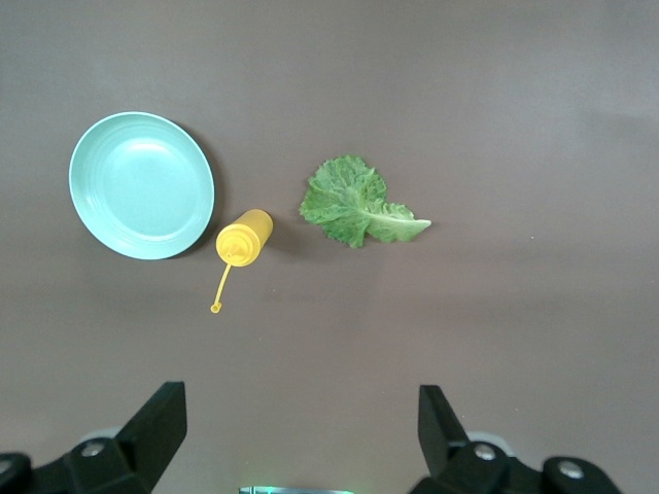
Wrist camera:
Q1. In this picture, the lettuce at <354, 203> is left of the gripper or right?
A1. right

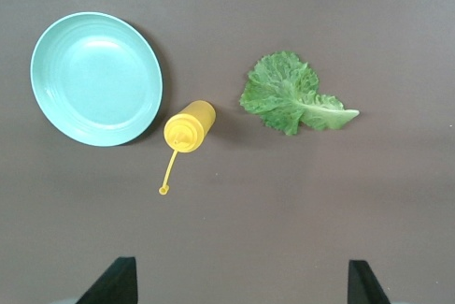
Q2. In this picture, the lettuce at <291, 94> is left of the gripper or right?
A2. right

